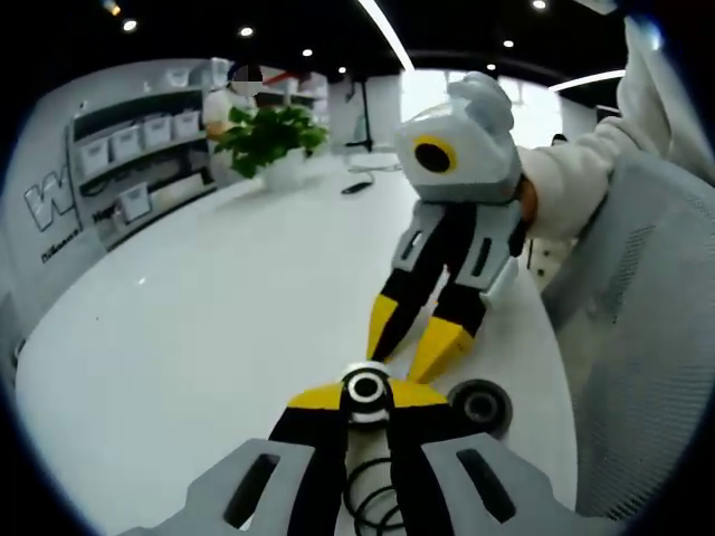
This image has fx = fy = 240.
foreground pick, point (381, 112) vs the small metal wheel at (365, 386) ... small metal wheel at (365, 386)
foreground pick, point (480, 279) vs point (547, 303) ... point (480, 279)
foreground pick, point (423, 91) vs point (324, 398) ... point (324, 398)
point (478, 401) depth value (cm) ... 10.4
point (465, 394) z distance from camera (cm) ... 11.0
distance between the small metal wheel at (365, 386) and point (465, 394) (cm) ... 5.6
